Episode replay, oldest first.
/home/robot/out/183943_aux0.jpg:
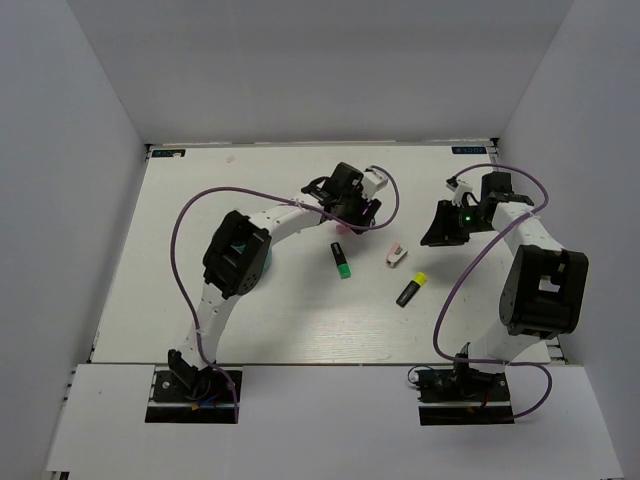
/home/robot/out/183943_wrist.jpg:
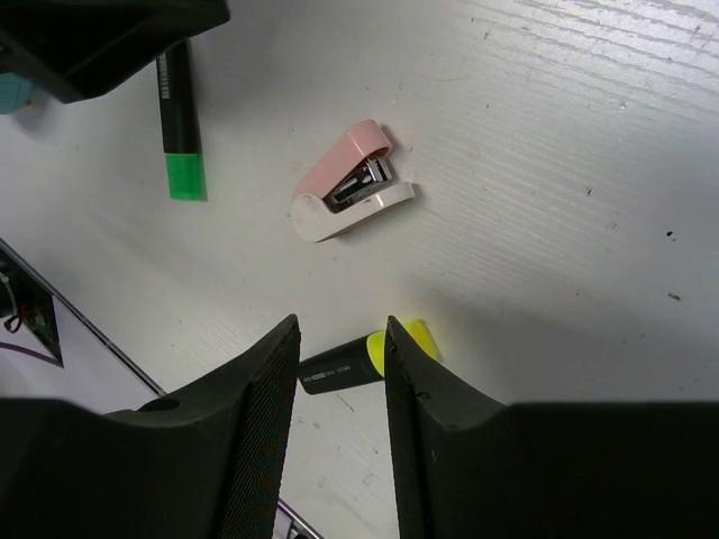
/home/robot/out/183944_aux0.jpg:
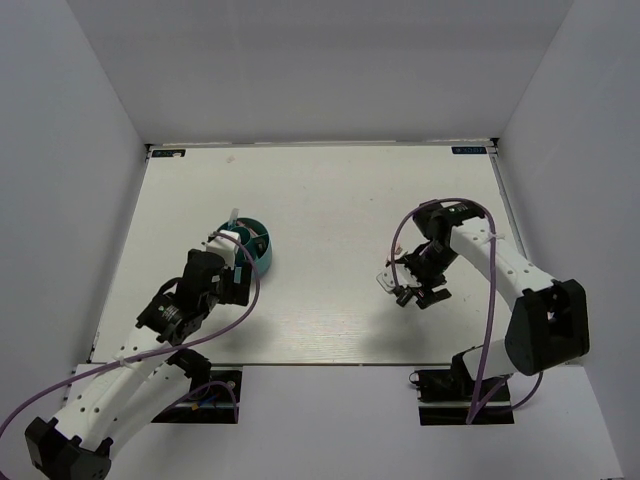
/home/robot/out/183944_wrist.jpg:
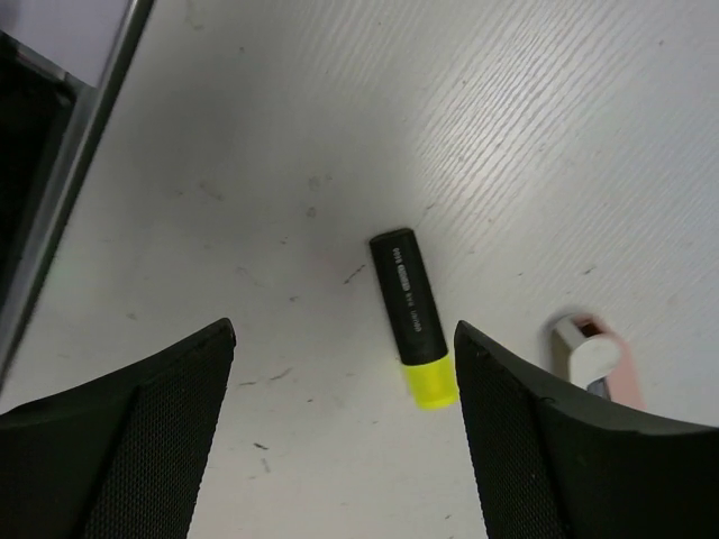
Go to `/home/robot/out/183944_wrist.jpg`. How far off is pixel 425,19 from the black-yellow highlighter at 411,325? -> Roughly 14.5 centimetres
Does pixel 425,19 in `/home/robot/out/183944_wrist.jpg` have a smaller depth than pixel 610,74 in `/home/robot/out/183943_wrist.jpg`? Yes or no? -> No
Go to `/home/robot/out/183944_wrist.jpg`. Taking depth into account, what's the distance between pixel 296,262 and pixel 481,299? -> Roughly 10.4 centimetres
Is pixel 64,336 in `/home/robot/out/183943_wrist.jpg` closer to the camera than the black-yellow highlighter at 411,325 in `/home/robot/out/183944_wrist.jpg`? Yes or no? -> No
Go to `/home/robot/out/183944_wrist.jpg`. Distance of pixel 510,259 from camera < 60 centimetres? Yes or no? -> Yes
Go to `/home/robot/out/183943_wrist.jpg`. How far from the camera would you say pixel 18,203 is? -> Roughly 52.2 centimetres
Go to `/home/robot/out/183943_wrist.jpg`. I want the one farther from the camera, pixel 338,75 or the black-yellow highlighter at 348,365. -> The black-yellow highlighter at 348,365
